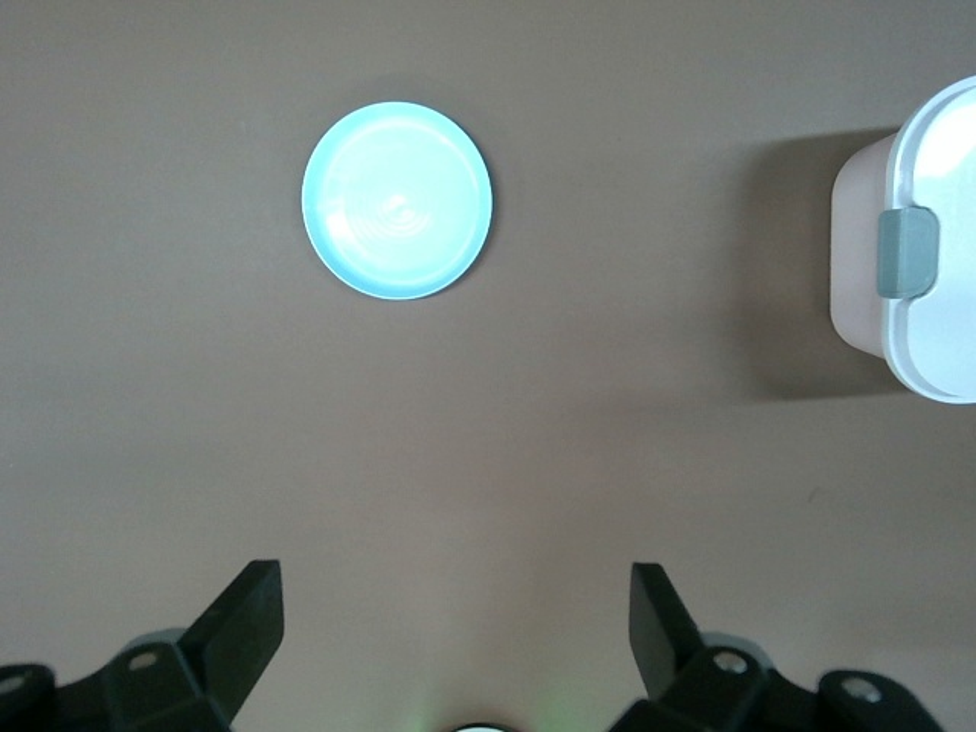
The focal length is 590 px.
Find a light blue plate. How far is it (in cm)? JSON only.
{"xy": [394, 186], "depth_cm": 58.1}
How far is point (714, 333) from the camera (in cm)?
59.9
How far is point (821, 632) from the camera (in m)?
0.66
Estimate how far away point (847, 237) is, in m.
0.53
